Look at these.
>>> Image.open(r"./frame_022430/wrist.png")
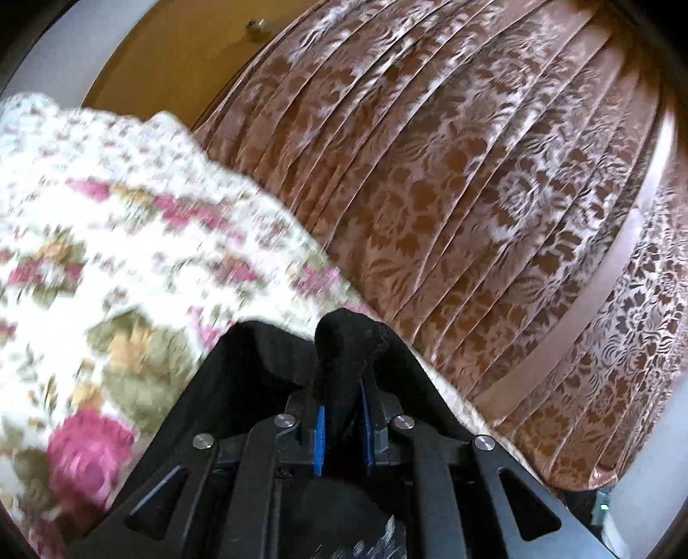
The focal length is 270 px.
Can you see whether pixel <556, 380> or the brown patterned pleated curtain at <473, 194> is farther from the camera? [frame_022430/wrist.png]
Pixel <556, 380>
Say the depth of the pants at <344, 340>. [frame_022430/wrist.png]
Approx. 11.2 centimeters
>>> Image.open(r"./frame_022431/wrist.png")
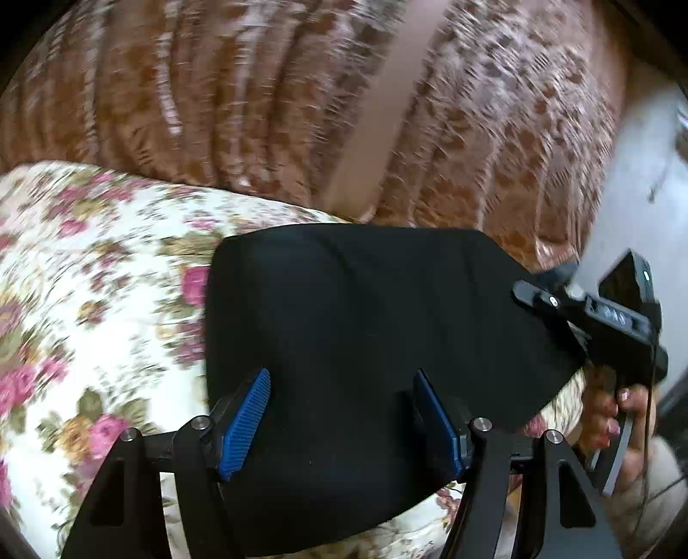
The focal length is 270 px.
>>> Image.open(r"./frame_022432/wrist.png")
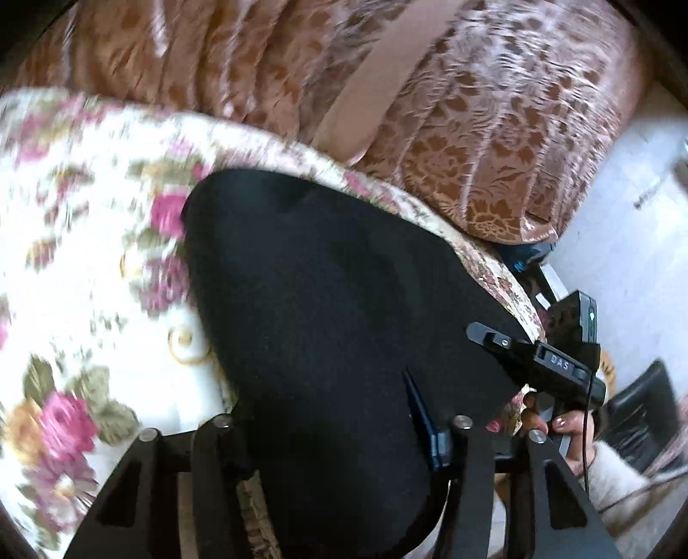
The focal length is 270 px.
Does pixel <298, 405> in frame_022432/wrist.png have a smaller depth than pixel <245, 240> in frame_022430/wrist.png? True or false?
True
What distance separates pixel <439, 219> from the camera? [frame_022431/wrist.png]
Approx. 69.8 centimeters
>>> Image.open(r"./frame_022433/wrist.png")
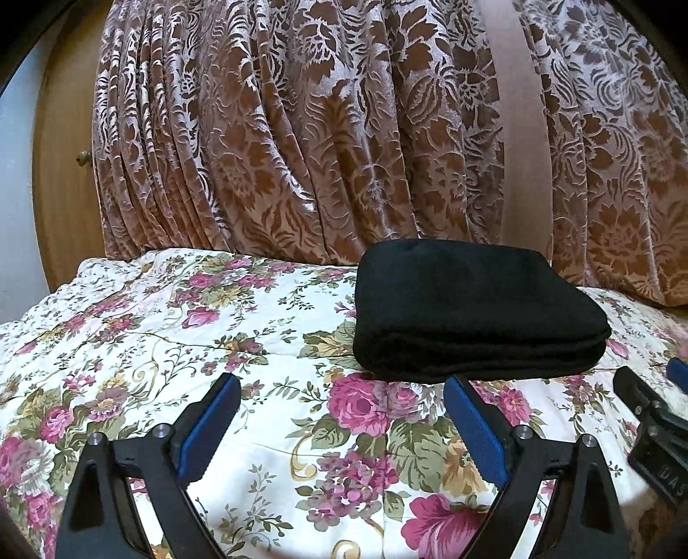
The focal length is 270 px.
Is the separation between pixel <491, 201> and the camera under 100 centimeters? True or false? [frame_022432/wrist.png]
True
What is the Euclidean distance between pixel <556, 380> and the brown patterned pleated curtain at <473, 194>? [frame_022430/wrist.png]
Approx. 58.4 centimeters
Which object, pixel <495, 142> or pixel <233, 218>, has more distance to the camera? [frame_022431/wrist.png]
Pixel <495, 142>
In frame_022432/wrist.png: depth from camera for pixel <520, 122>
Approx. 44.5 centimeters
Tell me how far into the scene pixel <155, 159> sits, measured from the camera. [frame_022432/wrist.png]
Approx. 20.4 centimeters
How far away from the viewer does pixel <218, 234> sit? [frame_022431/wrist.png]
Approx. 33.4 centimeters
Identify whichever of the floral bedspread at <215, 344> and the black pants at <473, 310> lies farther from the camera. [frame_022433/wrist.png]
The floral bedspread
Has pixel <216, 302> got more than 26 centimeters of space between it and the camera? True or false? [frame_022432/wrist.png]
False
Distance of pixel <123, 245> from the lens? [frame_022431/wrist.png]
Approx. 23.2 centimeters
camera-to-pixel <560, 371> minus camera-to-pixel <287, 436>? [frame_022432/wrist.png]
Approx. 6.6 centimeters
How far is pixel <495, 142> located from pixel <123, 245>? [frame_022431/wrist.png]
Approx. 78.7 centimeters
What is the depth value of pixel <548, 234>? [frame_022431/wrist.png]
Approx. 69.3 centimeters
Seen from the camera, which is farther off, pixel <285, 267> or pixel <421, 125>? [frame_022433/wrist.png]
Pixel <285, 267>
